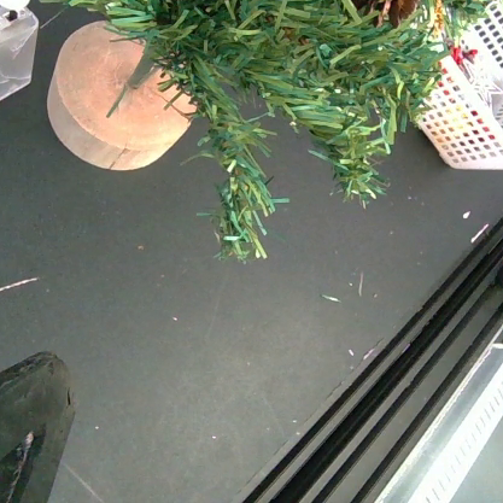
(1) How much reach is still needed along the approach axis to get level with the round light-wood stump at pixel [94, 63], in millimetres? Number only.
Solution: 245
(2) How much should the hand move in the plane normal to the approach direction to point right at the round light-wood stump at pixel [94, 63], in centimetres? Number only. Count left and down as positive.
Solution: (13.2, -2.9)
